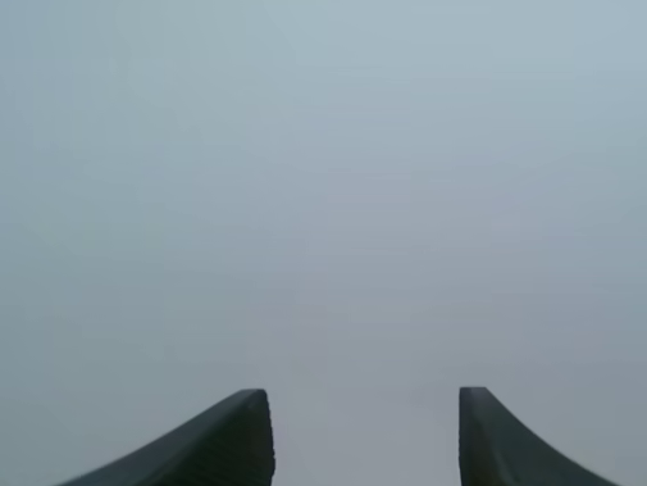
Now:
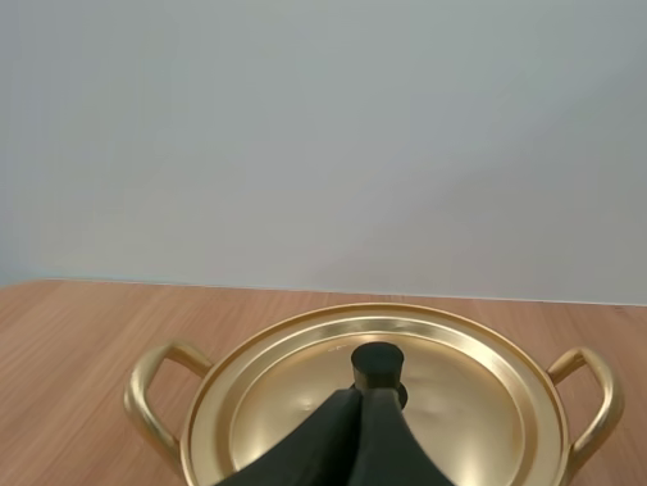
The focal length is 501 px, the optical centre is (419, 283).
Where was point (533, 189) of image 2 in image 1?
out of view
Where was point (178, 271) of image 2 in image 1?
out of view
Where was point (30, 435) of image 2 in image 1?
out of view
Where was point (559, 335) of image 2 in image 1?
out of view
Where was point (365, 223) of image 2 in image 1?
out of view
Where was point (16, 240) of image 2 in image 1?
out of view
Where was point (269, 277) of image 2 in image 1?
out of view
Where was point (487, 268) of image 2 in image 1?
out of view
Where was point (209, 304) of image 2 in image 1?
out of view
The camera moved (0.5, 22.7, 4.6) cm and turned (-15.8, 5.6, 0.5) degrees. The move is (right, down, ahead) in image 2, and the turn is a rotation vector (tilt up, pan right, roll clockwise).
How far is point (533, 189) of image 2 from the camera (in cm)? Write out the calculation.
Same point in image 1: out of view, so can't triangulate
Depth by eye ≈ 40.1 cm
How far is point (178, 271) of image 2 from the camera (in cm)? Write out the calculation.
Same point in image 1: out of view, so can't triangulate
Depth by eye ≈ 44.3 cm
